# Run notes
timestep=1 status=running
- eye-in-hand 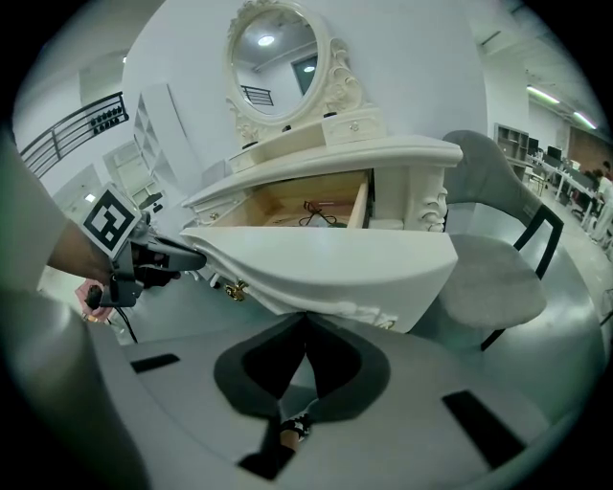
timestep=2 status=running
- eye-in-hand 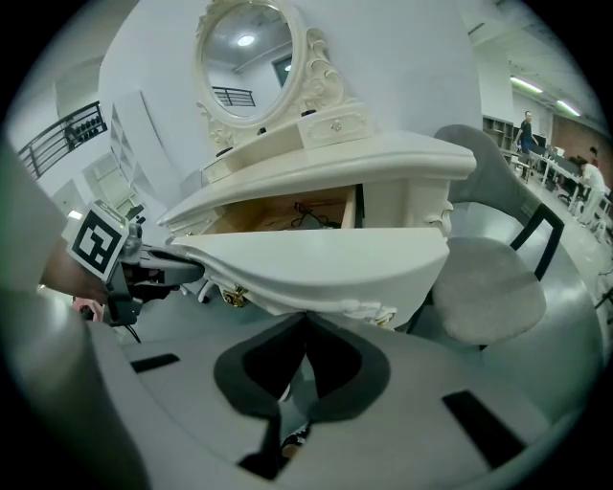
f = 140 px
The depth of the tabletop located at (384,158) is 13 cm.
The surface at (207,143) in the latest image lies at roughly 64 cm from the camera.
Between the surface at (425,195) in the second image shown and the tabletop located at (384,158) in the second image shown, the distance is 8 cm.
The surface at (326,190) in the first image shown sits 36 cm from the camera.
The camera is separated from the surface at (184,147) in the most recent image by 70 cm.
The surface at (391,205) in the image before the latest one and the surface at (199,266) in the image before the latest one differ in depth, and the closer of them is the surface at (199,266) in the image before the latest one.
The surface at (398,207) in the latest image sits 19 cm from the camera.
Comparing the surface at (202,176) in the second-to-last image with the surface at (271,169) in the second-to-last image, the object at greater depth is the surface at (202,176) in the second-to-last image.
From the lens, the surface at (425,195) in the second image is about 16 cm away.
